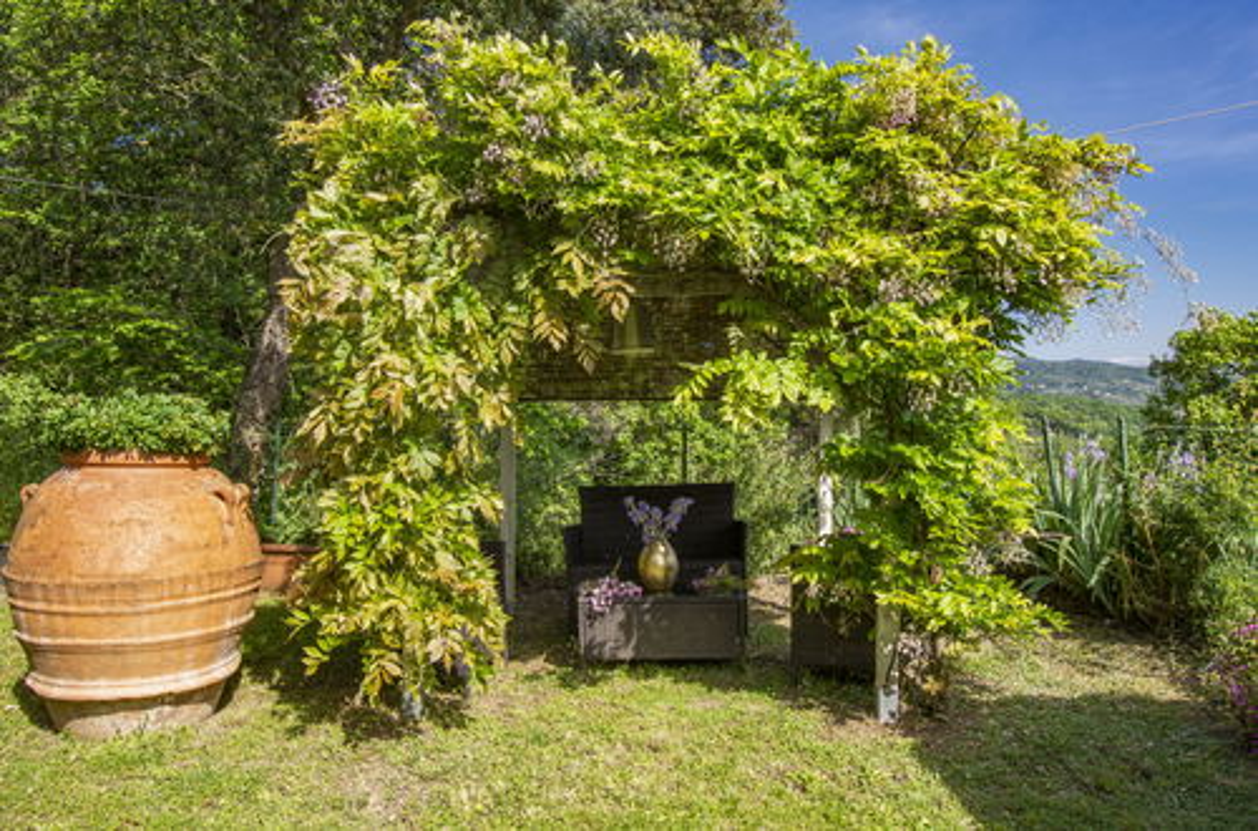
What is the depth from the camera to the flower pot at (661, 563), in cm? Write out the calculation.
Edge pixels: (658, 539), (658, 593)
Real span parallel to the image plane: about 29.7 cm
Apparent span = 593 - 539 = 54 px
Focal length: about 800 px
Depth = focal length * real span / apparent span = 800 * 29.7 / 54 = 440.0 cm
